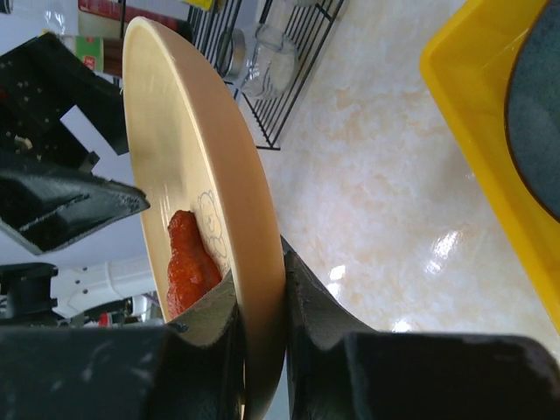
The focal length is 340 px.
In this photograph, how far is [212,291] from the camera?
9.9cm

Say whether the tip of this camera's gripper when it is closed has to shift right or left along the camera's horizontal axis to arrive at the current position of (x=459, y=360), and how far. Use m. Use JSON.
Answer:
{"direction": "right", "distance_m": 0.021}

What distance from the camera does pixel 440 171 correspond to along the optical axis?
0.328 meters

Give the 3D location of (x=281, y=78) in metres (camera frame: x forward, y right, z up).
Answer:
(0.501, 0.002, 0.197)

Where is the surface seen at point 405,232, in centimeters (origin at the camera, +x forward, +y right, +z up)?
(36.5, 13.4, -2.1)

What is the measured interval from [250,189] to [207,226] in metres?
0.107

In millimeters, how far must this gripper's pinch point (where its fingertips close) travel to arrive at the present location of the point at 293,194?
406

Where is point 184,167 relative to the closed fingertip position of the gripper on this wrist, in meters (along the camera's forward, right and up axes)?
(0.062, -0.055, 0.048)

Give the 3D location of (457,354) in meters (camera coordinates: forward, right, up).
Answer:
(0.033, 0.017, -0.014)

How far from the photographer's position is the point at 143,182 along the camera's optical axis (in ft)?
0.822

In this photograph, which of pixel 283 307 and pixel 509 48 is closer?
pixel 283 307

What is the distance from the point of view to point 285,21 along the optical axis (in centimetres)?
55.6

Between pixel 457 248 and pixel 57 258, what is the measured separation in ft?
2.649

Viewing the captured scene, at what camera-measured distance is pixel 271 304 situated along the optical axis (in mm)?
96

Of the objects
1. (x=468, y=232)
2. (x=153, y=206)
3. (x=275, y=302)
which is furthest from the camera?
(x=468, y=232)

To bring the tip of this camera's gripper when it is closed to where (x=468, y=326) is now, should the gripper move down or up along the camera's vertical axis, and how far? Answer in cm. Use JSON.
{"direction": "down", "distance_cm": 8.1}

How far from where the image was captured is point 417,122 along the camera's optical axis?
0.348 metres

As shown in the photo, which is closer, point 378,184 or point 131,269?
point 378,184

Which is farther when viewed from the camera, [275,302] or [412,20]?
[412,20]

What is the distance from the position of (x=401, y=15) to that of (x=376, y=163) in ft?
0.519

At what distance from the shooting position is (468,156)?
23.9cm

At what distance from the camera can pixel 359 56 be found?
1.371 ft

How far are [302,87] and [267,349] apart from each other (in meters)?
0.484

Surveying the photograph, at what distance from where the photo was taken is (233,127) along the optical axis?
0.322 feet

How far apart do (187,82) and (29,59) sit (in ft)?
0.727

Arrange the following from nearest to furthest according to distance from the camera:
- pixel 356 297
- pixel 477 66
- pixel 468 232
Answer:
1. pixel 477 66
2. pixel 468 232
3. pixel 356 297

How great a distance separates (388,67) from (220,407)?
39.6 centimetres
